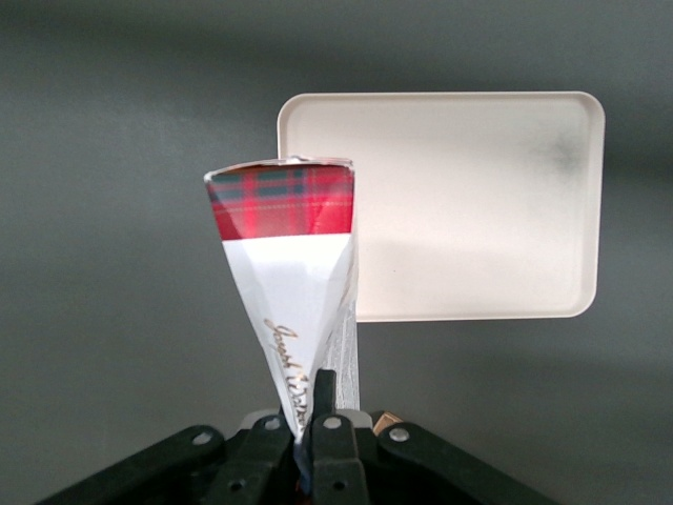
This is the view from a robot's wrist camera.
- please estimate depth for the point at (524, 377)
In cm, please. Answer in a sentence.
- From the viewpoint of this photo, the point at (524, 377) is 51.0 centimetres away.
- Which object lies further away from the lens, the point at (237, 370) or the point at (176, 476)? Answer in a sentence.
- Measured from the camera, the farther of the point at (237, 370) and the point at (176, 476) is the point at (237, 370).
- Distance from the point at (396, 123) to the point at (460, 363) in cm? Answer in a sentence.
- The point at (460, 363) and the point at (396, 123) sit about 30.2 centimetres from each other.
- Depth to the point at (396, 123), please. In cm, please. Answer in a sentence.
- In camera coordinates, the point at (396, 123) has a depth of 47.6 centimetres.
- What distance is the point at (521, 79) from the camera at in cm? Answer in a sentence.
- In this image, the depth of the point at (521, 79) is roughly 47.3 centimetres.
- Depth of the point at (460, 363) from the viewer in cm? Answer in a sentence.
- The point at (460, 363) lies at roughly 50.8 centimetres from the camera.
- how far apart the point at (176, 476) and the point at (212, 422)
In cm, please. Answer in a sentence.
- From the point at (176, 476) to the point at (212, 422) it is 46.1 centimetres.
